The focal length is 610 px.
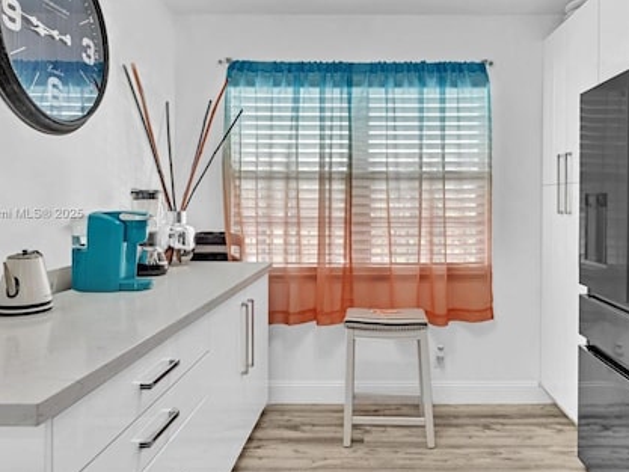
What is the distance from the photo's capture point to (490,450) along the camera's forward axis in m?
2.94

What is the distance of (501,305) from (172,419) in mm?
2376

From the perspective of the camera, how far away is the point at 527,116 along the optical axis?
3491 millimetres

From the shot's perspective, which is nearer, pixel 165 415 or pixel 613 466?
pixel 165 415

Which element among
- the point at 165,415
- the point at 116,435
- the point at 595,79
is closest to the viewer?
the point at 116,435

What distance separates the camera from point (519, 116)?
3494mm

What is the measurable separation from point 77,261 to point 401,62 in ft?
6.97

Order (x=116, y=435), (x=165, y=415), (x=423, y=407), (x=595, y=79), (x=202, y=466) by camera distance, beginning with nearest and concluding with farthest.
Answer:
(x=116, y=435)
(x=165, y=415)
(x=202, y=466)
(x=595, y=79)
(x=423, y=407)

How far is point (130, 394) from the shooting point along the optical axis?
1.46m

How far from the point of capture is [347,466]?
281 cm

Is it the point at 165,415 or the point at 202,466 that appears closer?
the point at 165,415

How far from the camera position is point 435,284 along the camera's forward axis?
3.50 meters

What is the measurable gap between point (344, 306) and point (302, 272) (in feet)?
1.05

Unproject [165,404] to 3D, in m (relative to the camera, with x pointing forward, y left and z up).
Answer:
(1.70, 0.39, -0.45)

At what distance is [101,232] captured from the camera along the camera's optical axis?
2.29m

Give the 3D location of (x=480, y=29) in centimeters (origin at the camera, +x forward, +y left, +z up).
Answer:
(349, -98, 122)

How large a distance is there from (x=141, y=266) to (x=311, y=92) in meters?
1.44

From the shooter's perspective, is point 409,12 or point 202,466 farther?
point 409,12

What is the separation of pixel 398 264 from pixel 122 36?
1.87 meters

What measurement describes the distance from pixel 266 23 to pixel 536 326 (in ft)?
7.91

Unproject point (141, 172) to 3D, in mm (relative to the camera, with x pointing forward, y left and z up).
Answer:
(3162, 863, 321)

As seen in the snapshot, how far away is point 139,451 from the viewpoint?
1.52 meters

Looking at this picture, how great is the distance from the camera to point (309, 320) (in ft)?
11.8
